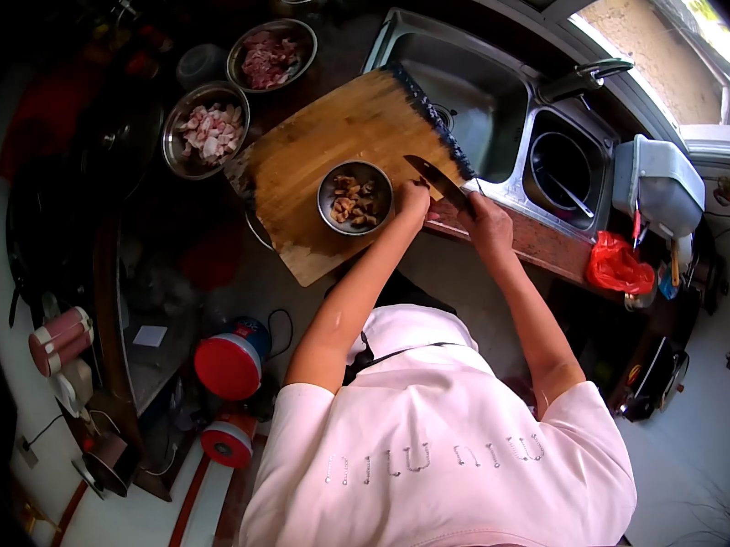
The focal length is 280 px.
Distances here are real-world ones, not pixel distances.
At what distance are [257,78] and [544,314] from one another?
2.290 feet

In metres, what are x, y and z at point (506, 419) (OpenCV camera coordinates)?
(0.126, 0.131, 0.204)

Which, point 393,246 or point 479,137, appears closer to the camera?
point 393,246

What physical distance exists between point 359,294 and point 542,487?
289 millimetres

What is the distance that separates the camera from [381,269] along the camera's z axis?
376 millimetres

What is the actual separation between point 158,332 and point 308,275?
1.145 metres

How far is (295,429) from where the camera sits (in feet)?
0.733

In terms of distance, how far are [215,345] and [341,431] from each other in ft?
3.571

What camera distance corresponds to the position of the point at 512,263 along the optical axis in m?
0.418

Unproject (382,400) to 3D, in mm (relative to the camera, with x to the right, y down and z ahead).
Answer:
(15, 119, 245)

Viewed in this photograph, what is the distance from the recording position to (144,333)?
1.097 m

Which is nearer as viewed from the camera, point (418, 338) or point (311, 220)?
point (418, 338)

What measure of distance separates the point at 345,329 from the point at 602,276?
2.491 ft

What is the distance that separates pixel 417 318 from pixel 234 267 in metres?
1.084

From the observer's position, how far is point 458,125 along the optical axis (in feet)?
2.395

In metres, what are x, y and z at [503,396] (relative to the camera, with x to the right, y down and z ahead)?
(0.138, 0.123, 0.237)

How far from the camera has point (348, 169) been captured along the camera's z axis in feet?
1.649

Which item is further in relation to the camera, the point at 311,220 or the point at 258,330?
the point at 258,330

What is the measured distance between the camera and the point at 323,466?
178 millimetres

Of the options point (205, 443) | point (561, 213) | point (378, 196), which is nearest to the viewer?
point (378, 196)

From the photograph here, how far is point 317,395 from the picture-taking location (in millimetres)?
258

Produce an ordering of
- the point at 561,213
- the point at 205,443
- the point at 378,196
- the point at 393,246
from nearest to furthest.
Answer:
the point at 393,246 < the point at 378,196 < the point at 561,213 < the point at 205,443

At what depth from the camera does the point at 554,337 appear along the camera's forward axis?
13.82 inches
